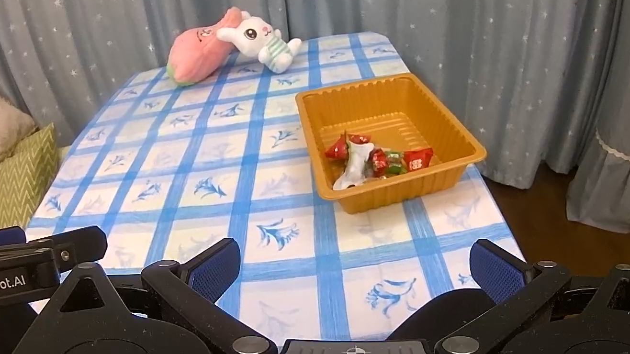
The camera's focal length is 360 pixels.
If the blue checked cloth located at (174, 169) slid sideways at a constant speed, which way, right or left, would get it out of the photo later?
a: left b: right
b
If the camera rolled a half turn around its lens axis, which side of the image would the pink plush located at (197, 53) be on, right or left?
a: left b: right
b
